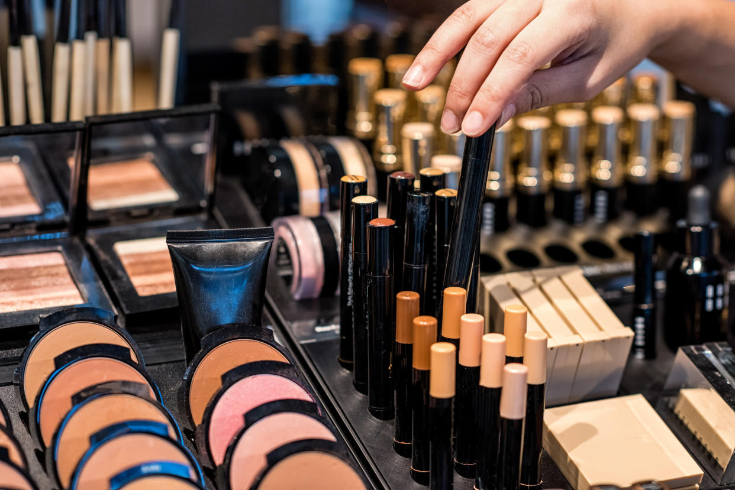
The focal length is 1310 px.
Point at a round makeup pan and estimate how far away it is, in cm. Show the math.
Location: (76, 383)
Endpoints: (29, 418), (132, 362)
Span in the image = √((132 - 29)² + (418 - 362)²) = 117 px
Real span ≈ 6.3 cm
Distance = focal length · real span / span in the image = 1310 · 6.3 / 117 = 70.5 cm
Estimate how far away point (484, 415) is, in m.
0.699
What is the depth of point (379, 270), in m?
0.750
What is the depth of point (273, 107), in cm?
105.4
